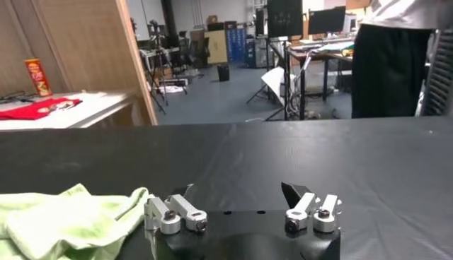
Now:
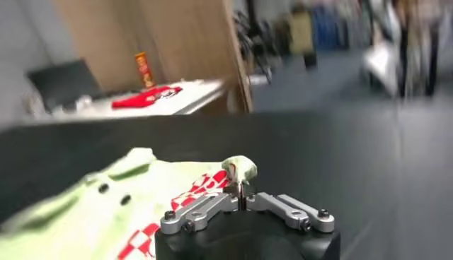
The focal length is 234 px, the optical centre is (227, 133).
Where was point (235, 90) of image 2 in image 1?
[139, 103]
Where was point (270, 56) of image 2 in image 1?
[187, 67]
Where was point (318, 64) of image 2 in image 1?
[230, 77]
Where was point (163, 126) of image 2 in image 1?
[54, 140]
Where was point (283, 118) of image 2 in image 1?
[158, 132]
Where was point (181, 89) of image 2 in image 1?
[80, 101]
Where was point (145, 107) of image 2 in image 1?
[37, 119]
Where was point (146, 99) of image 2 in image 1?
[39, 111]
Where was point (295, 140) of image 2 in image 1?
[158, 149]
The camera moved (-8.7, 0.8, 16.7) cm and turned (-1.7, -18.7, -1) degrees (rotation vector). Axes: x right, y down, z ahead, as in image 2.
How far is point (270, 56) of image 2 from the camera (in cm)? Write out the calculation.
Same point in image 1: (187, 67)
Lens distortion: small
Corrected for the turn = (187, 67) rotated by (1.7, 18.7, 1) degrees = (265, 59)
Parallax in x = 265 - 270 = -5 px, too small to triangulate
Depth by eye ~ 576.8 cm
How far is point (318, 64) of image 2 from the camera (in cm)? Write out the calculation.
Same point in image 1: (230, 77)
Lens distortion: small
Corrected for the turn = (230, 77) rotated by (1.7, 18.7, 1) degrees = (311, 67)
Parallax in x = 311 - 318 = -7 px, too small to triangulate
Depth by eye ~ 464.3 cm
